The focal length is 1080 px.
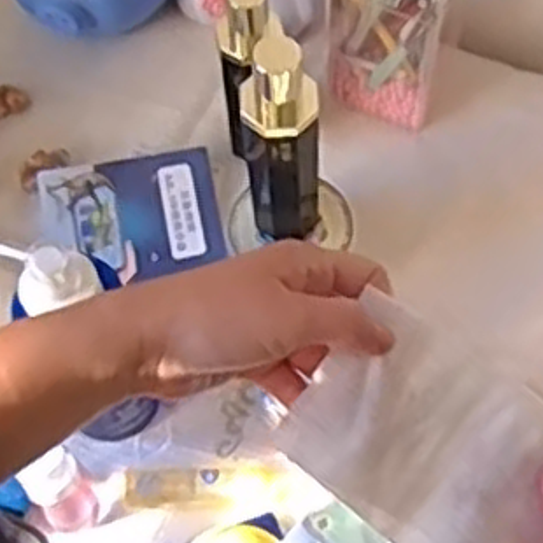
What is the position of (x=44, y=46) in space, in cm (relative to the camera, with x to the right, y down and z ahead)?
(-19.2, -19.1, 90.2)

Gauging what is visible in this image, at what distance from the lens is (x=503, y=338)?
0.772 metres

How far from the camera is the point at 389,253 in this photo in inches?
31.85

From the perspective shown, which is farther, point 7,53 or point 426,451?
point 7,53

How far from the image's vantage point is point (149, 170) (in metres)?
0.815

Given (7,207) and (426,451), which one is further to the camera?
(7,207)

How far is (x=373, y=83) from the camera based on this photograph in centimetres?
82.3

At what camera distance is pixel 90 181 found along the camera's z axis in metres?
0.813

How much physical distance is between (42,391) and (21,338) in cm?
2.2

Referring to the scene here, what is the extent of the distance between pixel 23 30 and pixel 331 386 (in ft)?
1.815

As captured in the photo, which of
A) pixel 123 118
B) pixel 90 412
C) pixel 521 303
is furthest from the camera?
pixel 123 118

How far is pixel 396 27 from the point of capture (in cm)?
79.4

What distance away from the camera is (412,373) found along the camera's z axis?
1.594 ft

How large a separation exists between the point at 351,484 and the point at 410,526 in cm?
3.5

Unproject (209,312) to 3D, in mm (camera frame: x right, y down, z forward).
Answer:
(-25, 17, 446)

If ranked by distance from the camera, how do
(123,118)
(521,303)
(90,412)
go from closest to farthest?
(90,412), (521,303), (123,118)

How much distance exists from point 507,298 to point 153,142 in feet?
0.989

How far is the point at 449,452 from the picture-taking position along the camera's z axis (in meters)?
0.489

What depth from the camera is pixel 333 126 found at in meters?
0.852

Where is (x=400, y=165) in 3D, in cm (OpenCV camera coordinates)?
(10.2, -8.4, 84.5)

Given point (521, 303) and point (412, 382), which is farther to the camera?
point (521, 303)

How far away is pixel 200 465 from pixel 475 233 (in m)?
0.270

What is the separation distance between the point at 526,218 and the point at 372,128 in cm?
14.1
